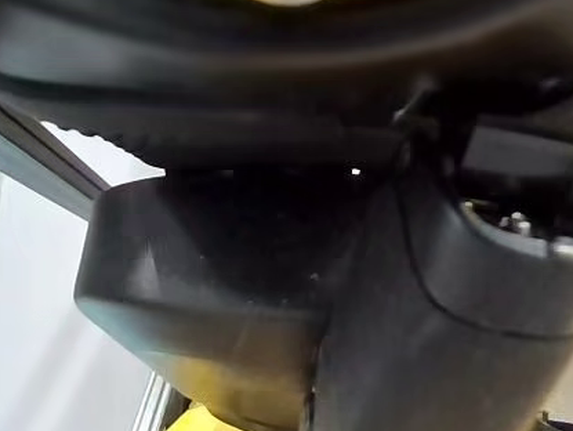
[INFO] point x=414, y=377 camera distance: 2.7 in.
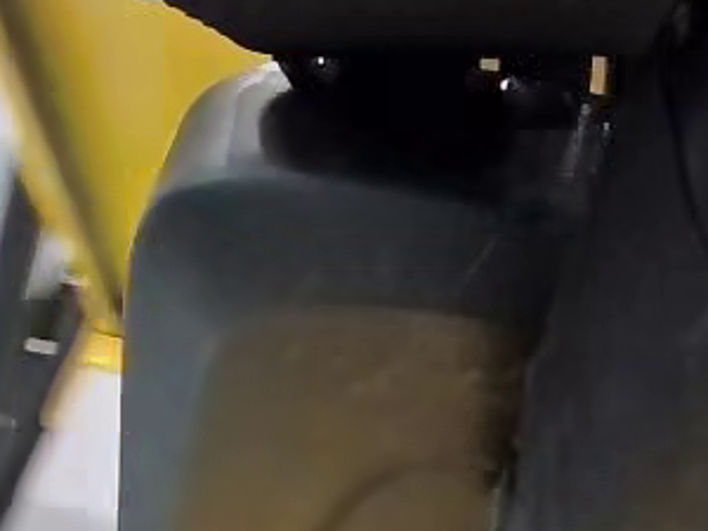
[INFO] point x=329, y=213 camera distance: 3.4 in.
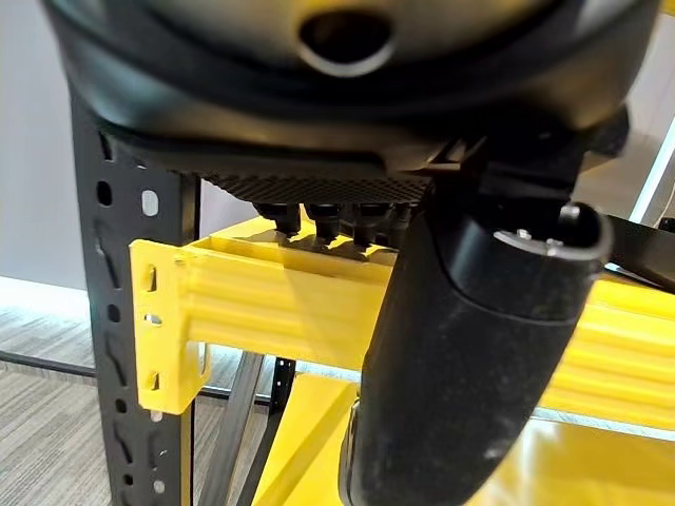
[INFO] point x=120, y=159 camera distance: 6.2 in.
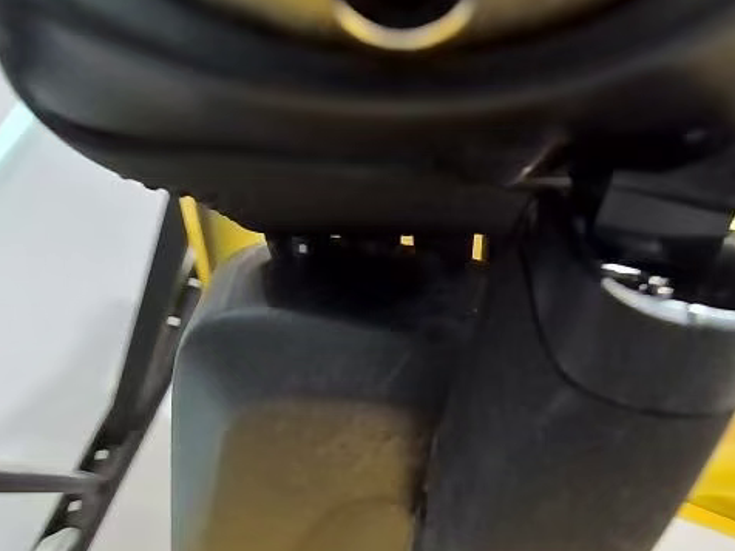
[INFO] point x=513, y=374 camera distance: 2.6 in.
